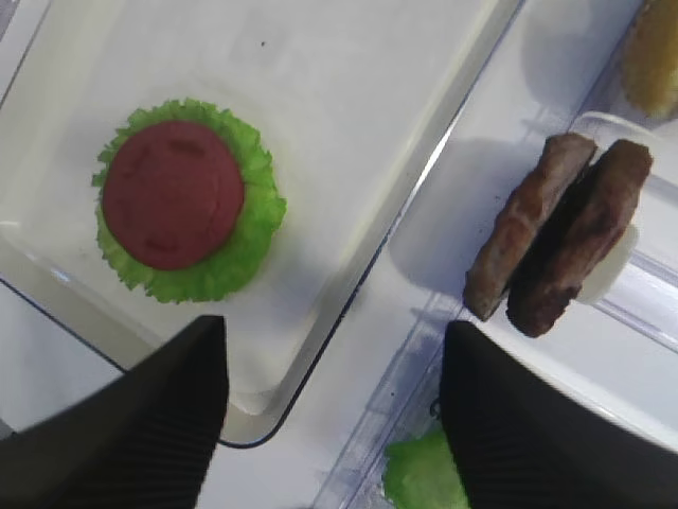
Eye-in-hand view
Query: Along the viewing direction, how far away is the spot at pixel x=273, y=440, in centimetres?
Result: Looks like 31.0 centimetres.
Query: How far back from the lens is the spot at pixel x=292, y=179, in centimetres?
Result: 30.6 centimetres or so.
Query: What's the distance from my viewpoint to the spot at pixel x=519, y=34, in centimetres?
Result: 28.1 centimetres or so.
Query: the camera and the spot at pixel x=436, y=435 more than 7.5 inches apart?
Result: yes
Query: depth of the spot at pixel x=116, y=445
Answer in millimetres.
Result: 66 millimetres or so.
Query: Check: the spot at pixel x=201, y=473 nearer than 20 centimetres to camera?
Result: yes
